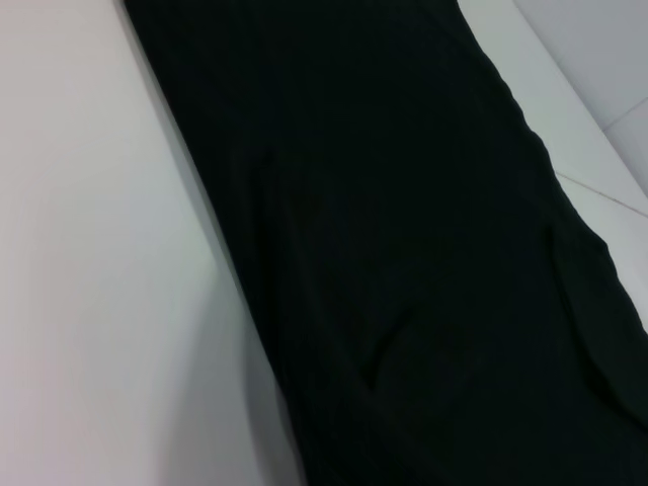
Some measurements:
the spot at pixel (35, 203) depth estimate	21.6 cm
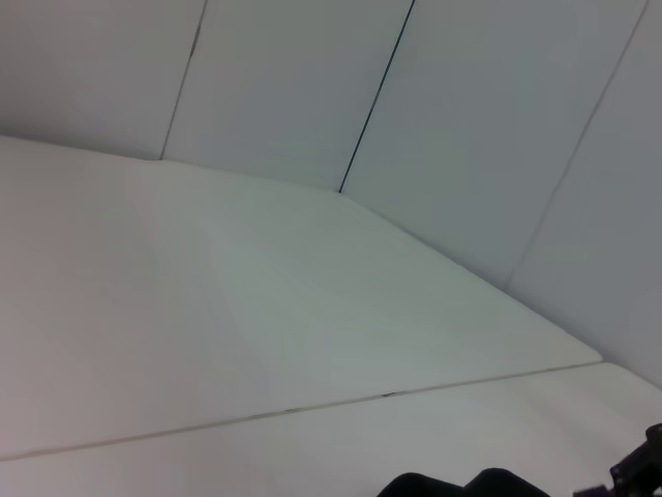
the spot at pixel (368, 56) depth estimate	106.9 cm
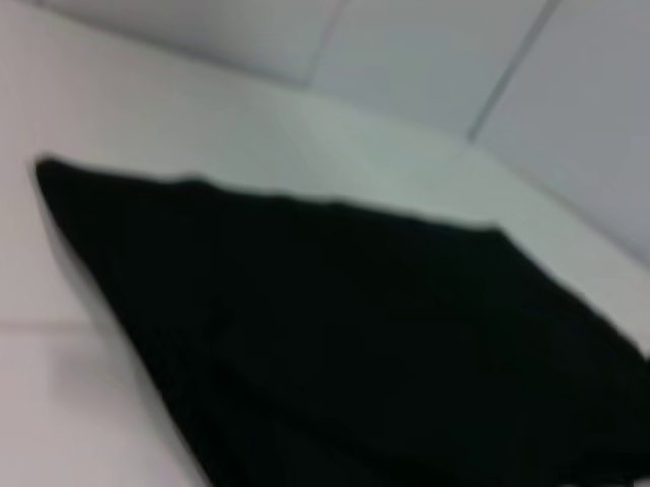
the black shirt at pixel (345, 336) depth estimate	41.5 cm
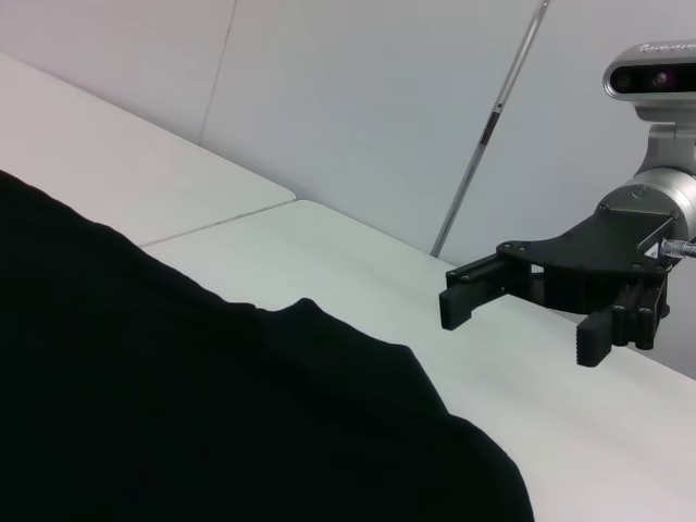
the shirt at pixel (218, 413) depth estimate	41.0 cm
